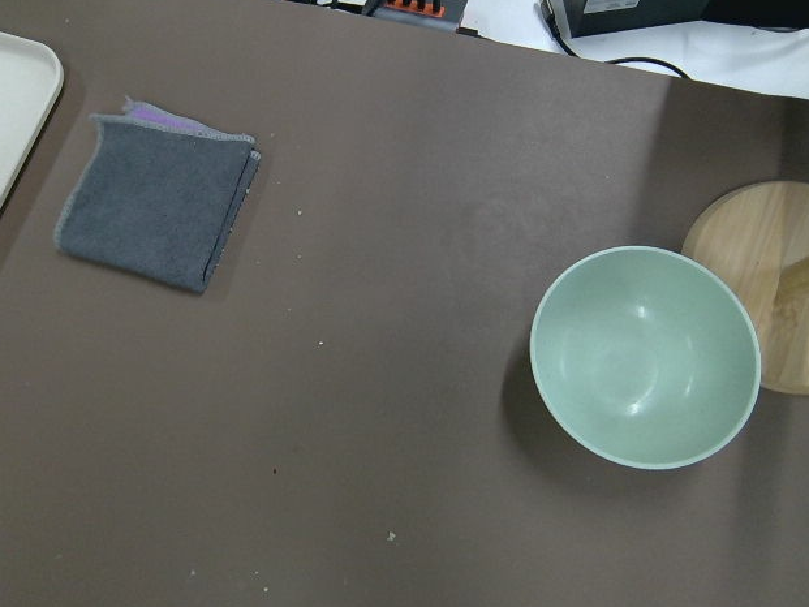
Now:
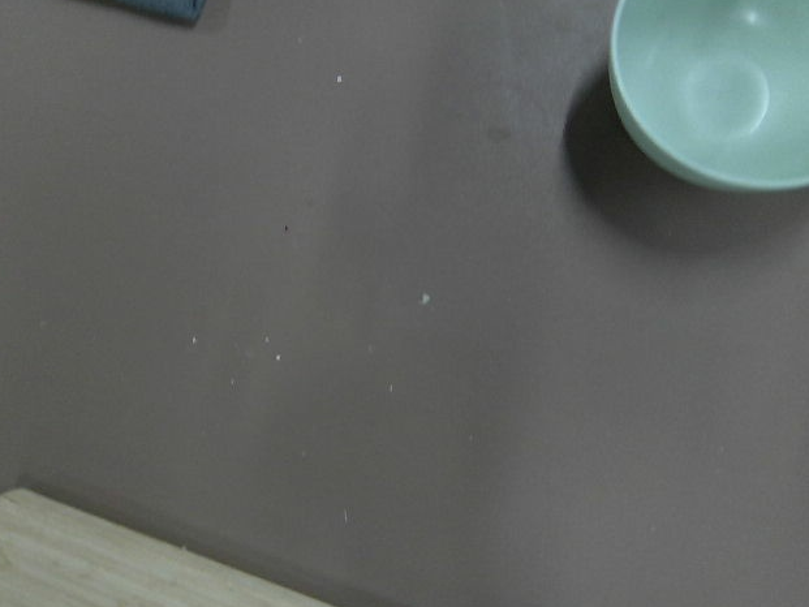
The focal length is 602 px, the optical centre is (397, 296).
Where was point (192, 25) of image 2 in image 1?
[199, 294]
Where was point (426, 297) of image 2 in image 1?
[392, 535]
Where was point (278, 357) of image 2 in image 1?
[265, 589]
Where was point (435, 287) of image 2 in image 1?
[400, 525]
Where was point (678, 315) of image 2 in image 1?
[599, 550]
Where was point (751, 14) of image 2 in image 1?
[641, 308]
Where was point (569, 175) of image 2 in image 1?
[507, 428]
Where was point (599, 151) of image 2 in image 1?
[530, 408]
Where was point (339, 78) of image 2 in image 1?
[321, 342]
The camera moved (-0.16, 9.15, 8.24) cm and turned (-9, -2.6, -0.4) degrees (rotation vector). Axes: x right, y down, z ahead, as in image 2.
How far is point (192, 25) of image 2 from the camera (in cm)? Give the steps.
Same point in image 1: (199, 294)
Lens distortion: small
Without the rotation = (199, 294) rotated by (9, 2.6, 0.4) degrees = (227, 198)
Disparity in y = 198 - 25 = 173 px
Pixels from centre = 198 - 296 = -98 px
Depth = (focal length · move down - pixels from centre · move ahead) / disparity = (602 · 9.15 - (-98) · 8.24) / 173 = (5508.3 - (-807.52)) / 173 = 6315.82 / 173 = 36.5 cm
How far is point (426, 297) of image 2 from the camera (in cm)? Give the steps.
Same point in image 1: (392, 535)
Lens distortion: small
Without the rotation = (392, 535) rotated by (9, 2.6, 0.4) degrees = (418, 431)
Disparity in y = 431 - 297 = 134 px
Pixels from centre = 431 - 296 = 135 px
Depth = (focal length · move down - pixels from centre · move ahead) / disparity = (602 · 9.15 - 135 · 8.24) / 134 = (5508.3 - 1112.4) / 134 = 4395.9 / 134 = 32.8 cm
